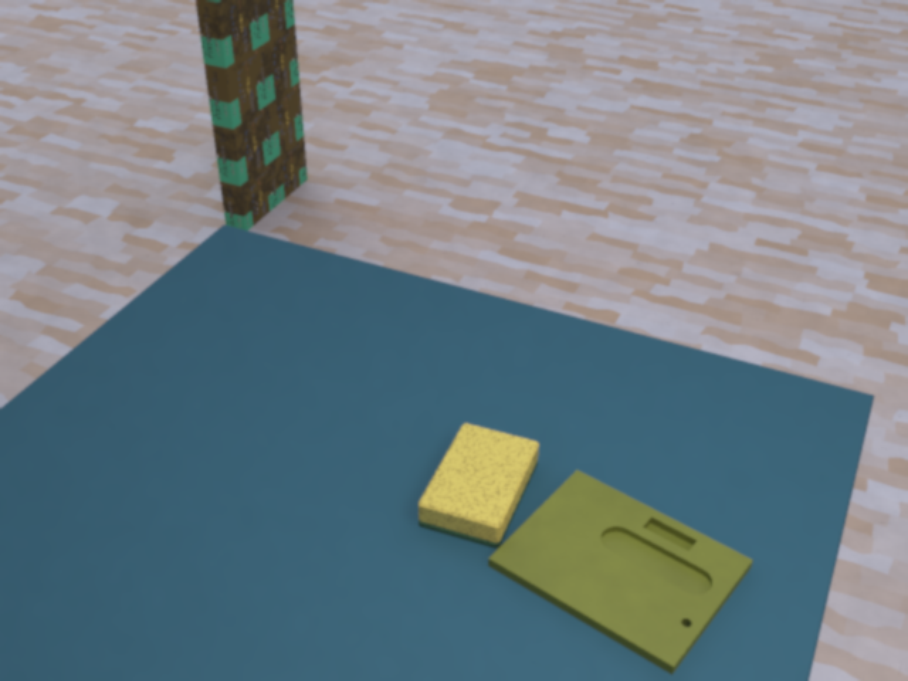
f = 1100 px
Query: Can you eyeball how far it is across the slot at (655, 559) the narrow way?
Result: 1.1 inches
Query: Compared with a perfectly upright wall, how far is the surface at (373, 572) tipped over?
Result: 90 degrees
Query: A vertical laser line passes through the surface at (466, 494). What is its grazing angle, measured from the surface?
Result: 90 degrees
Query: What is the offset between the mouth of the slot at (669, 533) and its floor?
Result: 0.3 inches
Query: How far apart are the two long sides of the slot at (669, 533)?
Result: 0.6 inches
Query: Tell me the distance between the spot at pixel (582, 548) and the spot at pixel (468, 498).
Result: 3.8 inches
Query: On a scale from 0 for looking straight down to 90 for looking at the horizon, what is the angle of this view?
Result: 53 degrees
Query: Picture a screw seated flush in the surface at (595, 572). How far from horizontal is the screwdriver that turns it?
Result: 90 degrees
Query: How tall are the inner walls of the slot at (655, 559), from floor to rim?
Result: 0.2 inches
